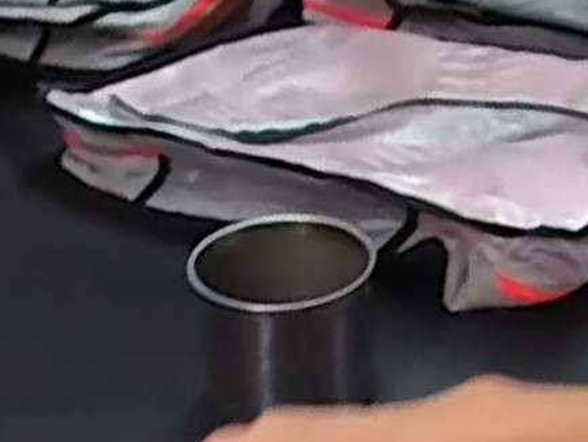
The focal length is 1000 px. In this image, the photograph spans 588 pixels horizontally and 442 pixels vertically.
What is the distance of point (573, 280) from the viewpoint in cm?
61.7

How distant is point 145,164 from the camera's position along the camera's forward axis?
33.18 inches

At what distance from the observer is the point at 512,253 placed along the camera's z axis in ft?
1.998

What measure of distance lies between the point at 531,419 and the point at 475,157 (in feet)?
1.644

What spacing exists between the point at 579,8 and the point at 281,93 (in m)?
0.313

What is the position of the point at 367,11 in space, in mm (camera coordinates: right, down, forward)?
(84, -234, 1145)

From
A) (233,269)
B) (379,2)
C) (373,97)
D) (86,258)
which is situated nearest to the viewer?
(233,269)

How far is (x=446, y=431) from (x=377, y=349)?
27.2cm

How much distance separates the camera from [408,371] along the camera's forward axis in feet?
1.960

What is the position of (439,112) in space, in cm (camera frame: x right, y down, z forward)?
(12.5, -9.2, 85.9)

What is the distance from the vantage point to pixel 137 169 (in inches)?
33.37

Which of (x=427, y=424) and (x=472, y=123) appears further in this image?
(x=472, y=123)

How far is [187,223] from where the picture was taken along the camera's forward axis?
0.783m

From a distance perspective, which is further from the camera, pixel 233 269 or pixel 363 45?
pixel 363 45

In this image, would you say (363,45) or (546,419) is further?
(363,45)

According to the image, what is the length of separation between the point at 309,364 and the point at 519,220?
158 millimetres

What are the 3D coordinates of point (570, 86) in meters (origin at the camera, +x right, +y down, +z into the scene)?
(0.233, -0.113, 0.839)

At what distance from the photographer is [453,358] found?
620 mm

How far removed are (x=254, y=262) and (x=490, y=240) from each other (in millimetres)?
147

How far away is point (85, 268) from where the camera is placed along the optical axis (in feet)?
2.652

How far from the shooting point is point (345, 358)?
0.578m

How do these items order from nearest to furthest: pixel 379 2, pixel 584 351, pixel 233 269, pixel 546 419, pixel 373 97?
1. pixel 546 419
2. pixel 233 269
3. pixel 584 351
4. pixel 373 97
5. pixel 379 2

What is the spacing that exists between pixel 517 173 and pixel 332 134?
0.188 metres
